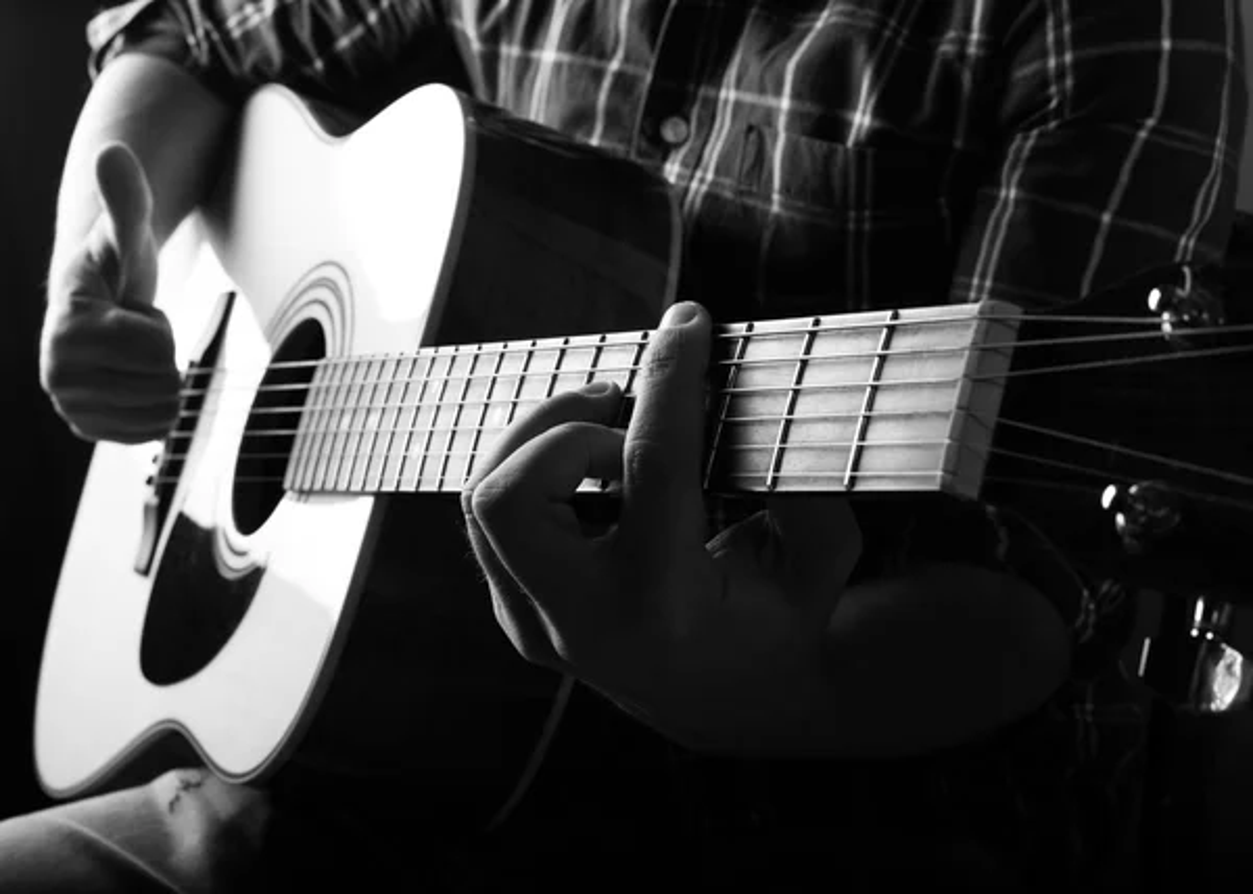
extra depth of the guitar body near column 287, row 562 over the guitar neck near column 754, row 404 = 0.20 metres
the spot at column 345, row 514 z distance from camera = 0.80 metres
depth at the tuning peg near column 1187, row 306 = 0.55 metres
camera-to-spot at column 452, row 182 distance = 0.81 metres
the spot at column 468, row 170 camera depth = 0.80 metres
